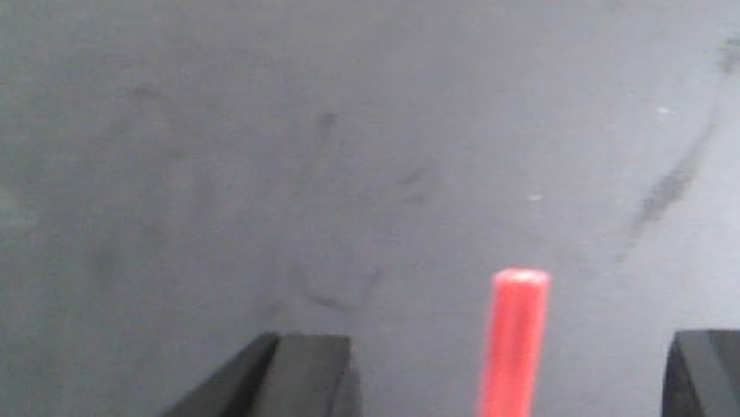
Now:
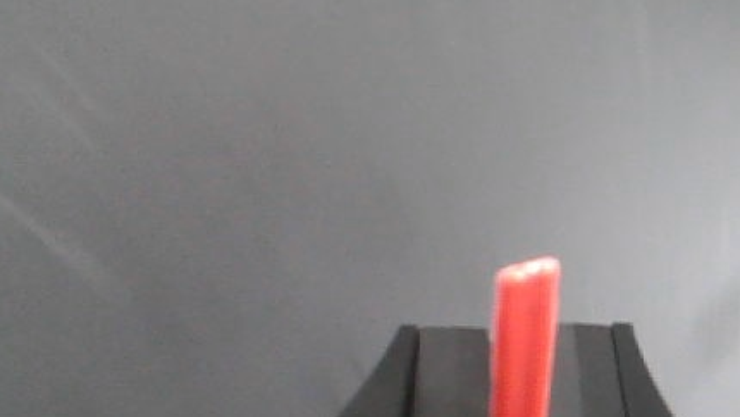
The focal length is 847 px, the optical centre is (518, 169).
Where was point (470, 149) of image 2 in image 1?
out of view
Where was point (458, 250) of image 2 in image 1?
[352, 74]
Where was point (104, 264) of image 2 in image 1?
out of view
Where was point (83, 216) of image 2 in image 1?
out of view
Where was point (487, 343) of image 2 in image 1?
moved
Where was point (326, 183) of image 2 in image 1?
[186, 17]
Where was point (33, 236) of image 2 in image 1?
out of view
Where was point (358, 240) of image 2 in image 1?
[234, 77]
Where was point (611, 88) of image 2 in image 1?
out of view
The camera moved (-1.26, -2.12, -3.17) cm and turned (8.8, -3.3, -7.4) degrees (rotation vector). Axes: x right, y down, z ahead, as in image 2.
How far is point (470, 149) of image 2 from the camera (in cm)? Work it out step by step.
Same point in image 1: out of view, so can't triangulate
Estimated depth ≈ 29.5 cm
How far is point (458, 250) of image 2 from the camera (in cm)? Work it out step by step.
Same point in image 1: (352, 74)
Lens distortion: small
Corrected for the turn = (352, 74) rotated by (-8.8, 3.3, 7.4) degrees = (408, 187)
Parallax in y = 187 − 250 = -63 px
Pixels from centre = 187 − 169 = 18 px
Depth = (focal length × move down − pixels from centre × move ahead) / parallax = (847 × (-2.12) − 18 × (-3.17)) / (-63) = (-1795.64 − (-57.06)) / (-63) = -1738.58 / (-63) = 27.6 cm
